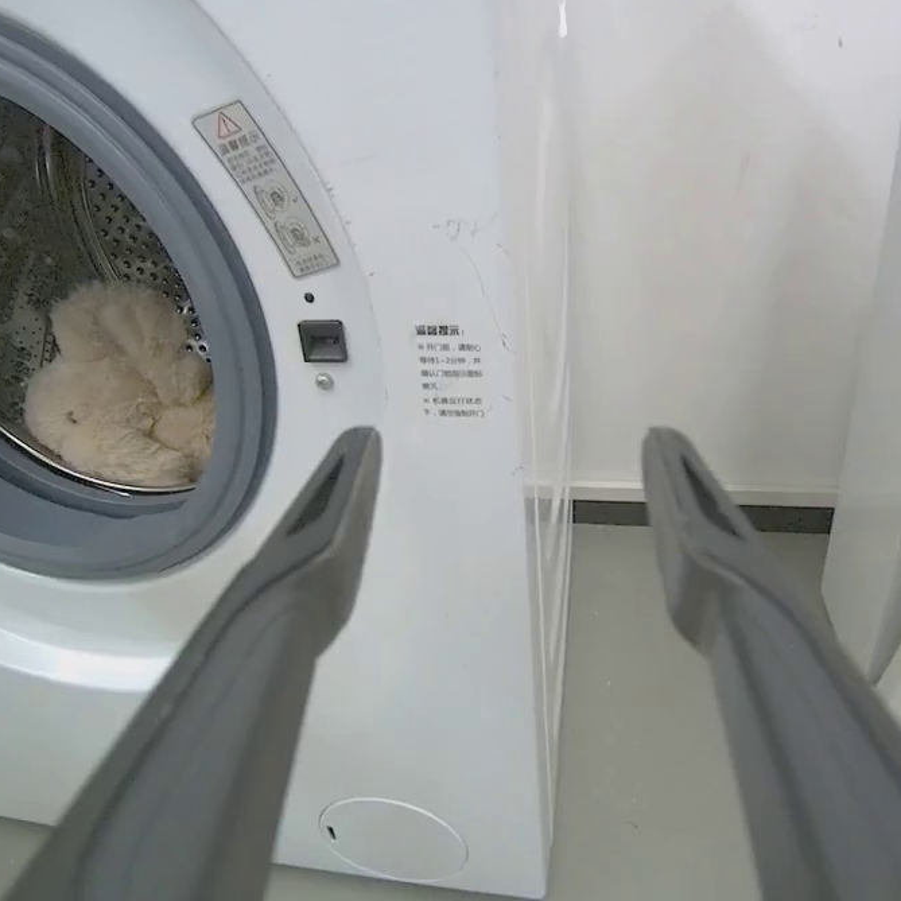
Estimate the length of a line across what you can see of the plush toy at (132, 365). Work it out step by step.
Actual size: about 16.1 cm
Edges: (102, 478), (153, 291)
Size in the image = sqrt((153 - 102)^2 + (478 - 291)^2) = 194 px
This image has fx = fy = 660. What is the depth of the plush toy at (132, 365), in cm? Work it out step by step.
Distance from the camera = focal length * actual size / size in the image = 660 * 16.1 / 194 = 54.8 cm
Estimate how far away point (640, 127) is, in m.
0.715
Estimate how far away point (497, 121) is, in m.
0.254
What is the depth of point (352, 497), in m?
0.094
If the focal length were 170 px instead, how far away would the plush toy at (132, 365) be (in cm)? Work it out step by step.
Distance from the camera = focal length * actual size / size in the image = 170 * 16.1 / 194 = 14.1 cm
